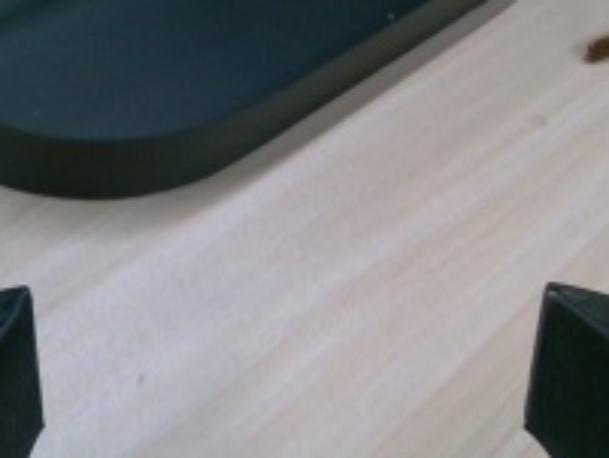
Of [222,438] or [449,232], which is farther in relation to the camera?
[449,232]

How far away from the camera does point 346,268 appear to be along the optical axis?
0.200 meters

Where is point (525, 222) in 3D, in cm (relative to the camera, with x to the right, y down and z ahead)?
(7.2, -0.1, 22.8)

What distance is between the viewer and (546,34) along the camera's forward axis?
0.915 ft

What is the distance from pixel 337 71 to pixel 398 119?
0.033m

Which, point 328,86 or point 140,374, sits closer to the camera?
point 140,374

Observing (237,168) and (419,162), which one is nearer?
(237,168)

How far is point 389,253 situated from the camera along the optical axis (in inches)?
8.14

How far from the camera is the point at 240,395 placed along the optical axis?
17.2 cm

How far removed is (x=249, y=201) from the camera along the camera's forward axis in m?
0.202

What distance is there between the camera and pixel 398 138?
0.231 meters

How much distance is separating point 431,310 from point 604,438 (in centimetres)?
11.7

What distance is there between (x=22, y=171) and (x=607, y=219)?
7.50 inches

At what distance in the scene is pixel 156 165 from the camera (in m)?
0.180

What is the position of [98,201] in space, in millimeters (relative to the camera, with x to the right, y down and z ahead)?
(-60, -8, 187)

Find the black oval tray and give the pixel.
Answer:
(34, 159)

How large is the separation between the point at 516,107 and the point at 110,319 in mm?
167

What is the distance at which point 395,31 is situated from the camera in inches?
8.86
